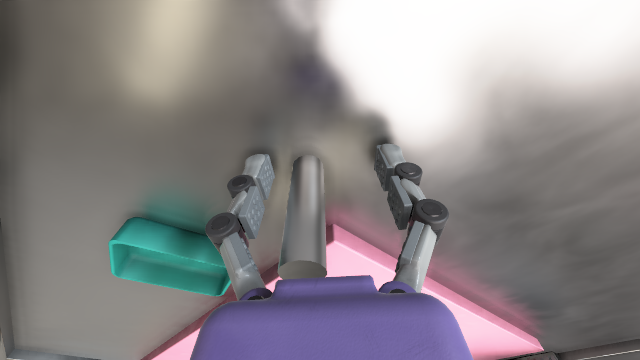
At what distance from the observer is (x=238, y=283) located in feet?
0.254

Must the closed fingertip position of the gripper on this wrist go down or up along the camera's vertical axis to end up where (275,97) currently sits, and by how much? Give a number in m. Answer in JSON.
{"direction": "up", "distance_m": 0.036}

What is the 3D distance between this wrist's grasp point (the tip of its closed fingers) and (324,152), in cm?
1.2

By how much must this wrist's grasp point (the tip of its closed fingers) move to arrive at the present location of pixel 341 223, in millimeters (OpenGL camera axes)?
(15, -41, -50)

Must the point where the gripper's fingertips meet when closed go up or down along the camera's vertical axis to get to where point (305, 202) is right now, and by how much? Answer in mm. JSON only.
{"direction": "down", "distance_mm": 17}

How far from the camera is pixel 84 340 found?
1.219 feet

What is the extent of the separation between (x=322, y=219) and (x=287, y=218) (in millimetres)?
16

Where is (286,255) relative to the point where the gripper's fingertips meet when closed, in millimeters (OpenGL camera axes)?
(-15, -36, 42)

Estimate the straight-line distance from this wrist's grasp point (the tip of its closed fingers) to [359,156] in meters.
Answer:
0.025

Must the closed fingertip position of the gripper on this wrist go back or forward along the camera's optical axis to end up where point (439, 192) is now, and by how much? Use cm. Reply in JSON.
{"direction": "forward", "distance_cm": 2.9}

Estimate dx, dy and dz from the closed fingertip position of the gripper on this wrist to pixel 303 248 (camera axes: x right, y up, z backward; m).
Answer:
(-0.008, -0.033, 0.042)

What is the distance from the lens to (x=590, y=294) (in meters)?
0.273

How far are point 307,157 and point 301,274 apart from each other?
6.8 centimetres

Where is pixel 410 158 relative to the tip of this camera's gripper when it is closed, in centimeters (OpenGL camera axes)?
(5.4, 0.7, -1.0)

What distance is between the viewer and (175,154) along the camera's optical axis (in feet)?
0.447

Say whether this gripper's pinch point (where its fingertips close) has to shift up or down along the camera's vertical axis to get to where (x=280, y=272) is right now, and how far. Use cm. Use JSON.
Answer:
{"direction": "down", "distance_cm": 4.4}

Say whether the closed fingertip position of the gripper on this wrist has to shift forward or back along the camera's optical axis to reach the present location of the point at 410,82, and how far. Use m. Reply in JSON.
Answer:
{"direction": "back", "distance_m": 0.020}

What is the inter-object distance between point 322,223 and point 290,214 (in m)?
0.015

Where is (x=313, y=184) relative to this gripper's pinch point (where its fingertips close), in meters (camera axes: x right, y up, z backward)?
(-0.005, -0.009, 0.012)

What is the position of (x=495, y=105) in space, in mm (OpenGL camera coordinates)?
(92, 39, -118)
